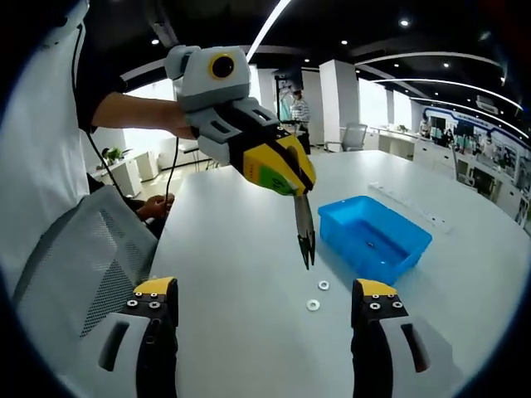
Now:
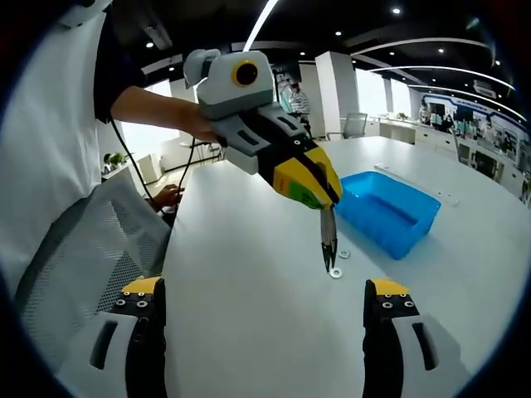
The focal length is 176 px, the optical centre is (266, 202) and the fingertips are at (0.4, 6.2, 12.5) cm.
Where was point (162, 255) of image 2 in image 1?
[148, 268]
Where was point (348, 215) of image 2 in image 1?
[334, 242]
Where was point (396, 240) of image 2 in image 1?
[380, 274]
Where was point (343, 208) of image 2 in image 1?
[329, 235]
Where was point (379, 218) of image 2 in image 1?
[365, 249]
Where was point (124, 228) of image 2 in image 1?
[113, 238]
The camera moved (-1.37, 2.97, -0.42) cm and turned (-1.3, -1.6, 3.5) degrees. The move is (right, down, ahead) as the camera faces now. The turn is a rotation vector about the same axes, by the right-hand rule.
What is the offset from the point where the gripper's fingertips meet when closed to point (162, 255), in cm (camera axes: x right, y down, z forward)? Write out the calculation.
Match in image 1: (148, 268)
Lens distortion: too large to triangulate
Estimated depth ≈ 26.3 cm
Right of the camera ≈ -18.6 cm
Down from the camera ≈ 9.5 cm
Offset = (right, down, depth) - fingertips = (-18.6, 9.5, 26.3) - (0.4, 6.2, 12.5) = (-19.0, 3.3, 13.8) cm
Would the fingertips close on that exact spot? no
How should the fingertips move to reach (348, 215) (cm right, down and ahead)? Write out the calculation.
Match in image 1: (334, 242)
Lens distortion: too large to triangulate
Estimated depth ≈ 25.5 cm
Right of the camera ≈ 13.0 cm
Down from the camera ≈ 1.9 cm
Offset = (right, down, depth) - fingertips = (13.0, 1.9, 25.5) - (0.4, 6.2, 12.5) = (12.6, -4.3, 13.0) cm
Would the fingertips close on that exact spot? no
